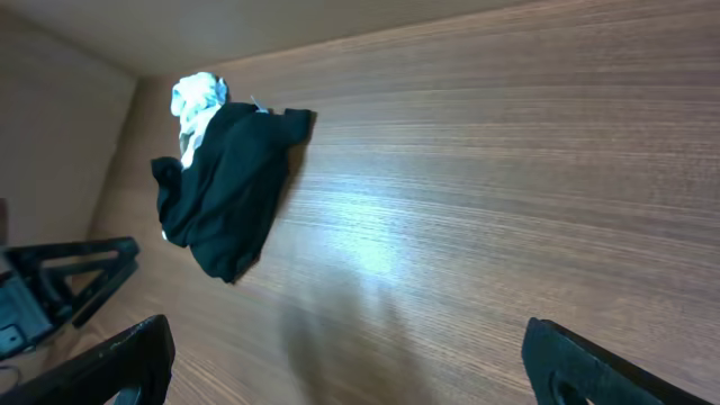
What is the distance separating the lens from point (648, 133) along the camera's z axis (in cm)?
30.3

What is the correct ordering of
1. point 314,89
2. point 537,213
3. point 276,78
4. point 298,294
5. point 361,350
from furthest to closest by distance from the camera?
point 276,78, point 314,89, point 298,294, point 361,350, point 537,213

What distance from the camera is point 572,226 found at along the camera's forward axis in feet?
1.041

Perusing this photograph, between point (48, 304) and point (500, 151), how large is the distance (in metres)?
0.401

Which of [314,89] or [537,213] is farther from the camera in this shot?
[314,89]

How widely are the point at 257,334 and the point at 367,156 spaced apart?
277 mm

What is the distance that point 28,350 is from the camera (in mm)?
247

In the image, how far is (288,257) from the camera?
19.28 inches

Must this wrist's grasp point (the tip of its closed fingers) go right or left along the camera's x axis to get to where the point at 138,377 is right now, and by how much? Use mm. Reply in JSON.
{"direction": "left", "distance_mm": 47}

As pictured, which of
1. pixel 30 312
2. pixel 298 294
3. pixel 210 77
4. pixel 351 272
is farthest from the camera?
pixel 210 77

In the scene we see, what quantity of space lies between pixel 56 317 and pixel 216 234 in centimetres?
25.2

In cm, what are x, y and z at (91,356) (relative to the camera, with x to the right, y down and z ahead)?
(-5.0, 2.9, 6.8)

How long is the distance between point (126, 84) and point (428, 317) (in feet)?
3.008

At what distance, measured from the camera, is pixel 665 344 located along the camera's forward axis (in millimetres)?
266

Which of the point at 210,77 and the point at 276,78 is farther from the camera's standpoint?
the point at 210,77

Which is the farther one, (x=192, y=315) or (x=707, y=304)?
(x=192, y=315)

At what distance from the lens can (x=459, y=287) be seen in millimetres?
358

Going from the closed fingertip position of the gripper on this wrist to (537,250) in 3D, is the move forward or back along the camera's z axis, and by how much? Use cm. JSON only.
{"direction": "forward", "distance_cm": 23.4}

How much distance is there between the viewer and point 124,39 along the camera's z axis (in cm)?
70.3

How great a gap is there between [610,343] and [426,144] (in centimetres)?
25.1

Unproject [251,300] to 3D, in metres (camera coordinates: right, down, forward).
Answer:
(-0.146, 0.138, 0.506)

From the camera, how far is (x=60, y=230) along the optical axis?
80.9 cm

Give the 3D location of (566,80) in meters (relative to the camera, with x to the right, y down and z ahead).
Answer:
(0.203, -0.117, 0.350)

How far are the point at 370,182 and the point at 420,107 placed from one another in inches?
4.22

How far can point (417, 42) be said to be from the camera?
0.458 m

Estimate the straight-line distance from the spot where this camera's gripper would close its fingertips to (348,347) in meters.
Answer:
0.338

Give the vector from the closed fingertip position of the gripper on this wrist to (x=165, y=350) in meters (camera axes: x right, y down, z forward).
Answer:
(-0.047, 0.002, -0.005)
